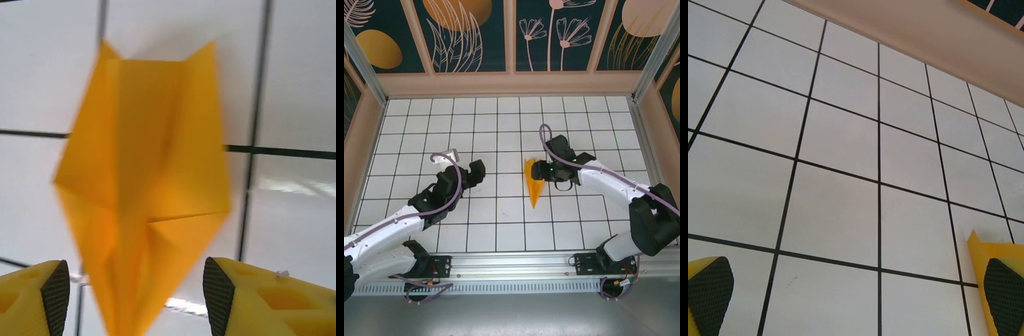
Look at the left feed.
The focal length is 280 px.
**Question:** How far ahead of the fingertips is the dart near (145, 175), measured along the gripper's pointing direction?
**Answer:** 6.8cm

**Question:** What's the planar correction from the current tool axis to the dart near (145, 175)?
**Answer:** right: 0.6cm, up: 0.2cm

